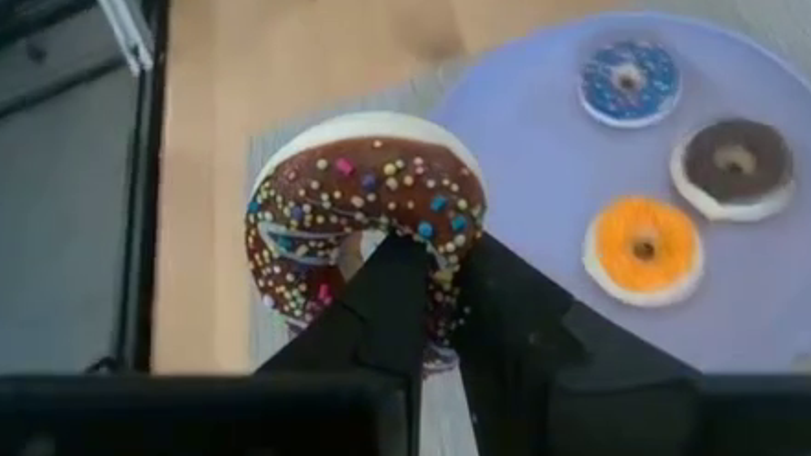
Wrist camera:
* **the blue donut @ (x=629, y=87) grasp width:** 5 centimeters
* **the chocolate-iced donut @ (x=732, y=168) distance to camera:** 27 centimeters
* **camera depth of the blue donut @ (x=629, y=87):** 31 centimeters
